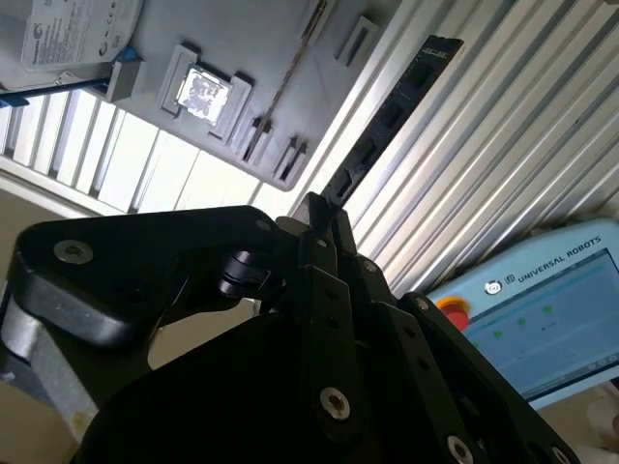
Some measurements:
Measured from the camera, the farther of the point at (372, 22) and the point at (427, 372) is the point at (372, 22).
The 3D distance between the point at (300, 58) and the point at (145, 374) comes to 11 inches.
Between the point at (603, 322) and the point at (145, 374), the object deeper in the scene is the point at (603, 322).
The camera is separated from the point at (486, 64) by 12 inches.
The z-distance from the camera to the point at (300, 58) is 12 inches.
